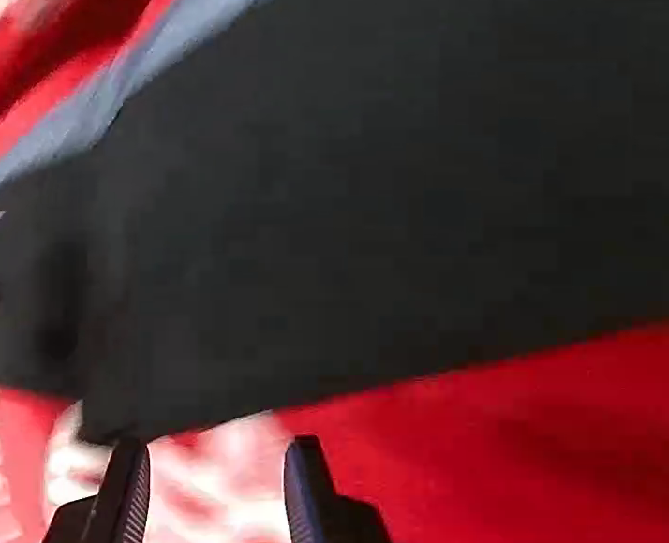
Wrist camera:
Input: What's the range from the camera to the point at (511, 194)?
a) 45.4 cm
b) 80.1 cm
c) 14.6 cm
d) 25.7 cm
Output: c
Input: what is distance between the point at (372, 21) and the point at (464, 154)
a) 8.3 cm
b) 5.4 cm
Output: b
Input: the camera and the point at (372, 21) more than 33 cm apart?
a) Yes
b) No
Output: b
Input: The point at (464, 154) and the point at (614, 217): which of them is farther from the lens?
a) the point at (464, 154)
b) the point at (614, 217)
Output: a
